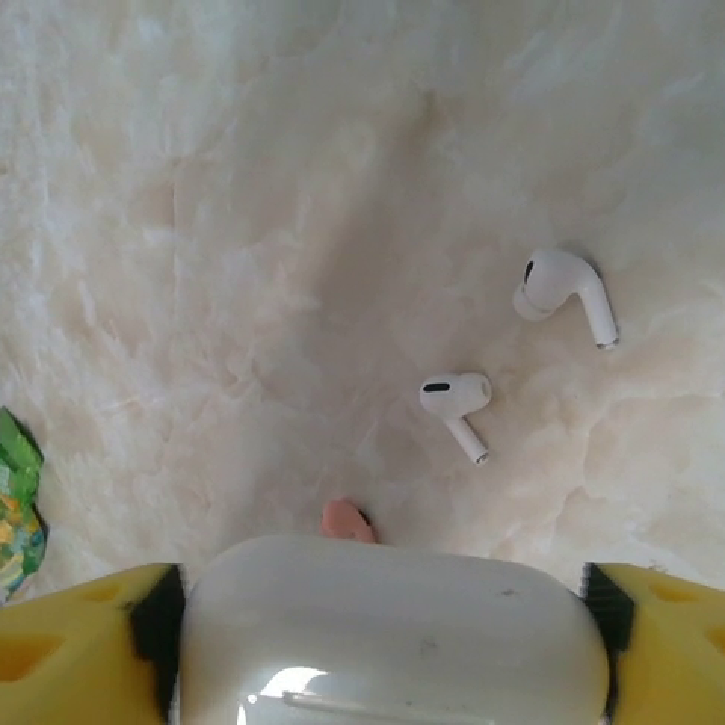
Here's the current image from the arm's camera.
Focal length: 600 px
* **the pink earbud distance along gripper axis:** 0.12 metres
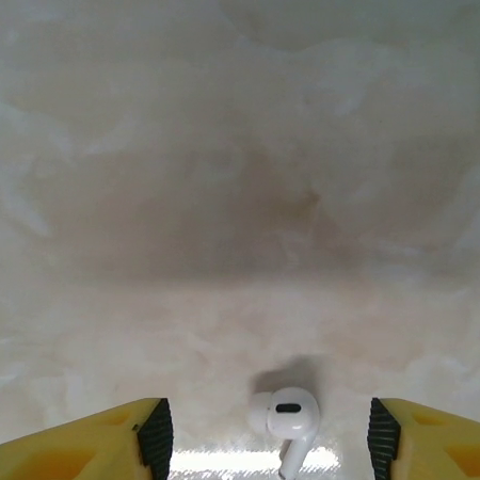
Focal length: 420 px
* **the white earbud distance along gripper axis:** 0.02 metres
